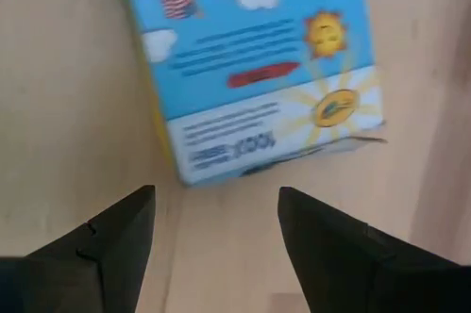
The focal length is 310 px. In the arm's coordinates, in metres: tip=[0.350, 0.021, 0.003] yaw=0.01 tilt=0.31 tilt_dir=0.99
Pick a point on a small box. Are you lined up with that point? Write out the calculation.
Small box: at (258, 72)
Going straight down, the gripper lands at: (213, 187)
Error right in the image: about 0.007 m
Error up in the image: about 0.042 m
Image right, in the arm's axes = (cos(yaw), sin(yaw)) = (cos(0.01), sin(0.01)) = (1.000, 0.010)
Image up, in the arm's axes = (-sin(yaw), cos(yaw)) = (-0.010, 1.000)
Move = error right * image right + error up * image up = 0.007 * (1.000, 0.010) + 0.042 * (-0.010, 1.000) = (0.007, 0.042) m
New position = tip + move = (0.350, 0.021) + (0.007, 0.042) = (0.357, 0.063) m
Distance to move = sqrt(0.007^2 + 0.042^2) = 0.043 m
Lined up (within 0.02 m)? 0.043 >= 0.02, so no
